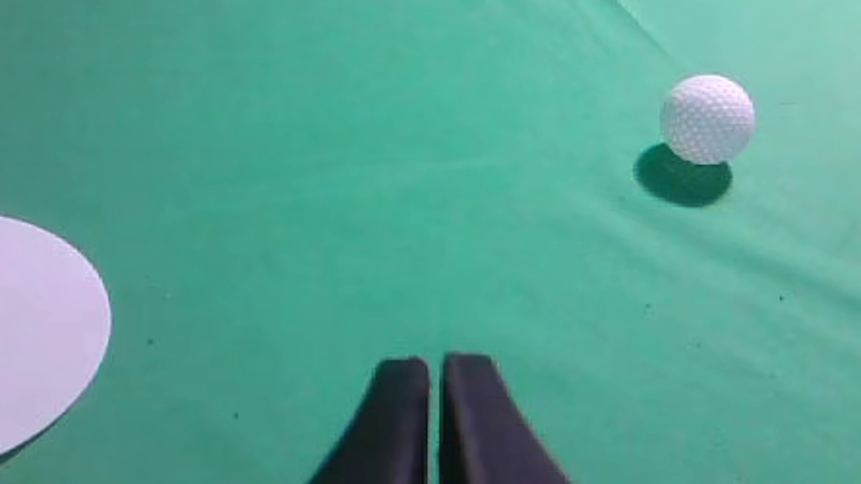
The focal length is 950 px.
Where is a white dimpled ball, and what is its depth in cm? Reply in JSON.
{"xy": [709, 109], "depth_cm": 40.2}
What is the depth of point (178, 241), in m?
0.375
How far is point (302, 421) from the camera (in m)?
0.312
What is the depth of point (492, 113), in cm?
45.5
